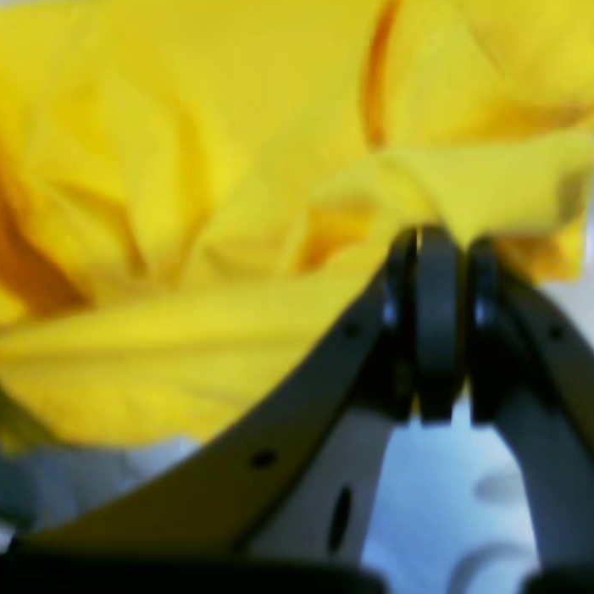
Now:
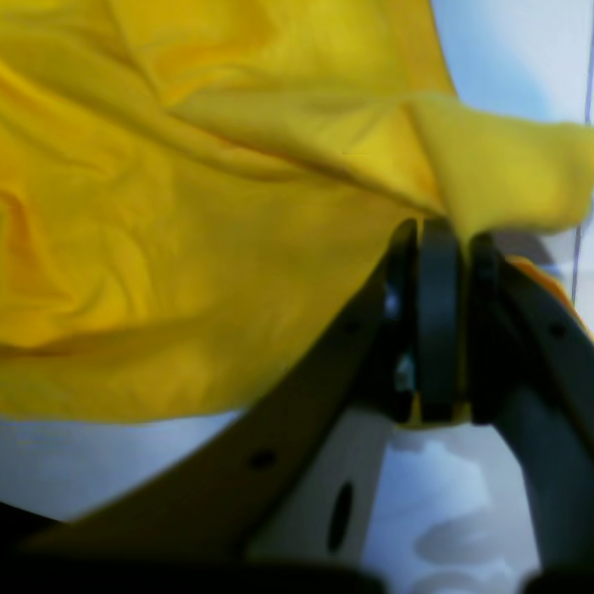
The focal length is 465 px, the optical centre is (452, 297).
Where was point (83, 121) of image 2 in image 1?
hidden
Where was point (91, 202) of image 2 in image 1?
hidden
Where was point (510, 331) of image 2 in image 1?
on the gripper
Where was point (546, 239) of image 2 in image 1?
out of view
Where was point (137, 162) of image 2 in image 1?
hidden
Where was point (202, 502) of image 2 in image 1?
on the gripper
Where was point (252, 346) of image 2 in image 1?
out of view
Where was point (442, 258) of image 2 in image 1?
on the gripper
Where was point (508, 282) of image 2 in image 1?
on the gripper
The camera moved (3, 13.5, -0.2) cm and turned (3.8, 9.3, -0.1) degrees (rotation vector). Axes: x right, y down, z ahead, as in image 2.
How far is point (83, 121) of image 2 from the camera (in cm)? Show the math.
Same point in image 1: hidden, so can't triangulate
Depth by eye ≈ 17.2 cm
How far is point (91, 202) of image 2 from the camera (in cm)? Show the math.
Same point in image 1: hidden, so can't triangulate
Depth by eye ≈ 18.1 cm
